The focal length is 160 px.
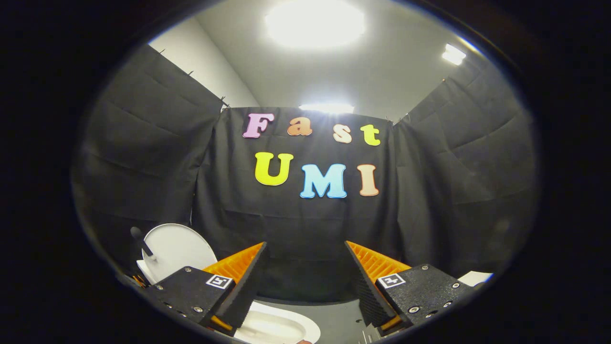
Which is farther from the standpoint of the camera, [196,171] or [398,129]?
[398,129]

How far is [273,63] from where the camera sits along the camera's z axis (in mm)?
1986

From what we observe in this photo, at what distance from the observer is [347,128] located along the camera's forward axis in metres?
1.493

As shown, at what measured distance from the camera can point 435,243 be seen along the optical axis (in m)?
0.559

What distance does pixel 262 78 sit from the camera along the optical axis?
2415mm

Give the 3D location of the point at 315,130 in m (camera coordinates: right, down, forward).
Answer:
(0.047, -0.540, 1.476)

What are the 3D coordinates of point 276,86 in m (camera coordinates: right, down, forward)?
(-0.704, -2.189, 2.678)

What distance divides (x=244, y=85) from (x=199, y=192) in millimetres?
2823

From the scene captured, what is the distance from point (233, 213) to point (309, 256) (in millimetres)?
701

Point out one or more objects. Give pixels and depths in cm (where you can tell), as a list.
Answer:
- black curtain wall (305, 224): 110.6 cm
- white toilet bowl (275, 327)

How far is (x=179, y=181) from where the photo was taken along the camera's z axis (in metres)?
0.932

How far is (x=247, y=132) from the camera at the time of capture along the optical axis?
1419mm

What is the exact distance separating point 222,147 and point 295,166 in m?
0.733

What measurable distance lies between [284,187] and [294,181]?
0.319ft

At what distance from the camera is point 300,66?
81.09 inches

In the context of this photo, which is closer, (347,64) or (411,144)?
(411,144)

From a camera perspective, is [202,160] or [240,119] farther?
[240,119]

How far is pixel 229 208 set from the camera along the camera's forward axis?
3.717 feet
